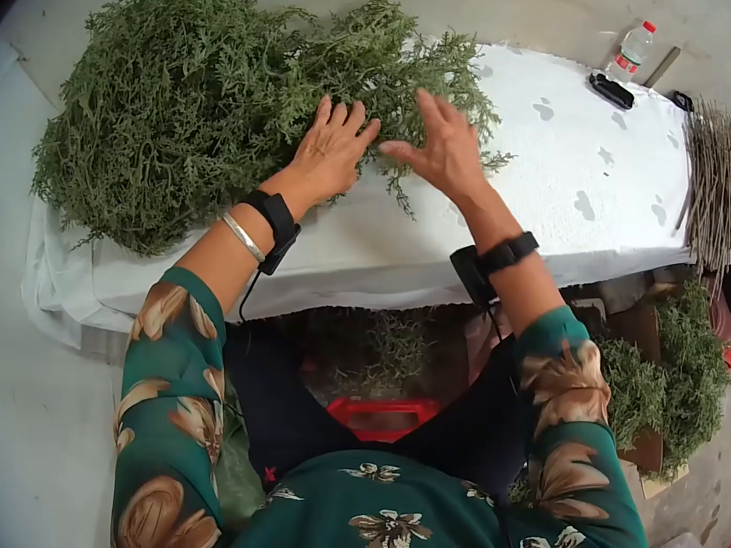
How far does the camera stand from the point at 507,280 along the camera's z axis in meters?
0.31

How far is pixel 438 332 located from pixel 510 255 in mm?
730

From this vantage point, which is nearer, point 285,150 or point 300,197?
point 300,197

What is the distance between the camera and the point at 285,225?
0.33 m

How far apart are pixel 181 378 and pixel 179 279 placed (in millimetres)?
93

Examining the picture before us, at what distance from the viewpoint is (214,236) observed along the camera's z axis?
0.28 m

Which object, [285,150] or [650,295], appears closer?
[285,150]

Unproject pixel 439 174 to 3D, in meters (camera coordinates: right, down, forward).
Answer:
(0.076, -0.107, 0.326)

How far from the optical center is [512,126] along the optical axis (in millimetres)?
482

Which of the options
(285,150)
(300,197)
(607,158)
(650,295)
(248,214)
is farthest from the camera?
(650,295)

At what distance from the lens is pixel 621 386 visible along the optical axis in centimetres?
51.7

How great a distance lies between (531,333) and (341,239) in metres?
0.28

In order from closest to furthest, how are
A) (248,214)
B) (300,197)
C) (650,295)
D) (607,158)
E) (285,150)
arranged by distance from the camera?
1. (248,214)
2. (300,197)
3. (285,150)
4. (607,158)
5. (650,295)

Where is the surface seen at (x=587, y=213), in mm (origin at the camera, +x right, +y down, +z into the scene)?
(354, -105, 426)

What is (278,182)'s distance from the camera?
325mm

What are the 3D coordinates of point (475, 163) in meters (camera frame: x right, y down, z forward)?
(0.120, -0.126, 0.335)

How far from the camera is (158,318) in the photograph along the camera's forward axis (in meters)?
0.23

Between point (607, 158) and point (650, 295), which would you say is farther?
point (650, 295)

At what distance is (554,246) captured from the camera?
0.42 meters

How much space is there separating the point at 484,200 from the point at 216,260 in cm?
26.9

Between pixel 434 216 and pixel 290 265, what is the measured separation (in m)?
0.21

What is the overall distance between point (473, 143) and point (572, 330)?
0.798ft

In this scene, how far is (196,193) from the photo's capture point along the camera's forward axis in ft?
1.30
